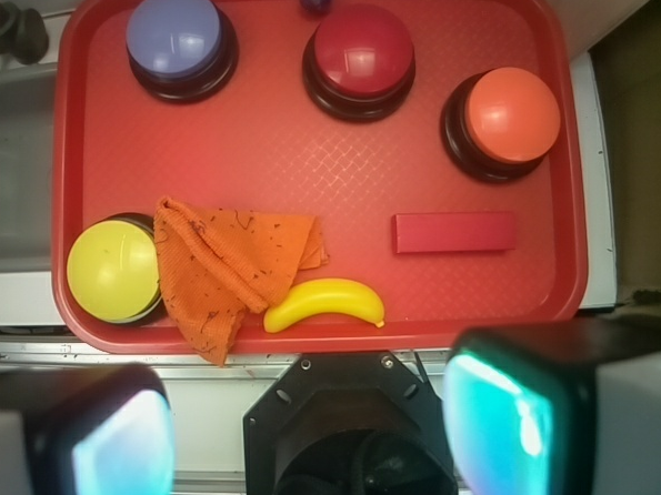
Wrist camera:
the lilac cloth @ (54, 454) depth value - Not in this picture.
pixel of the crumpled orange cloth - (231, 262)
